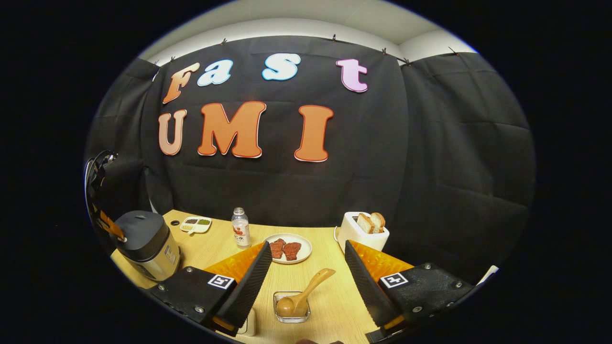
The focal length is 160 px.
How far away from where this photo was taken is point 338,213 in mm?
789

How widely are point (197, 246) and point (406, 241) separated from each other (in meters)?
1.042

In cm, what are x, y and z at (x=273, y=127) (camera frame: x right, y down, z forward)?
(-15.8, -24.9, 66.4)

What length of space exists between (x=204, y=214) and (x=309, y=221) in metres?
0.616

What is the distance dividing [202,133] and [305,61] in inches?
26.97

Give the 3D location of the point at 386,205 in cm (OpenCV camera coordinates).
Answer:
(46.5, 20.7, 80.7)

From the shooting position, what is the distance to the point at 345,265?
18.01 inches

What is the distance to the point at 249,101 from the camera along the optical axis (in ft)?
2.040

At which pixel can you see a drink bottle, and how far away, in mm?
(240,228), 485 mm

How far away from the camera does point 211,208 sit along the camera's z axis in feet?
2.354

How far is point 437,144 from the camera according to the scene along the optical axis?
0.543 meters

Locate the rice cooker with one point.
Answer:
[143, 241]

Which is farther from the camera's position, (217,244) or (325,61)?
(325,61)

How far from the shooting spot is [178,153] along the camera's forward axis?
0.594 metres

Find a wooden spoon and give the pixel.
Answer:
[306,294]

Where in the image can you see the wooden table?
(330, 310)

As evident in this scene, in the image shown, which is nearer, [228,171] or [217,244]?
[217,244]

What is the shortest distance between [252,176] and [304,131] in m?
0.345

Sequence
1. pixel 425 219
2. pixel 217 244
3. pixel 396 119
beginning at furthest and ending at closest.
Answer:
pixel 396 119, pixel 425 219, pixel 217 244

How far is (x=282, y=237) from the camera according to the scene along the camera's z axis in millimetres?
615

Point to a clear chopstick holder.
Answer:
(291, 307)

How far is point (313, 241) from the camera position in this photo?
0.628 meters
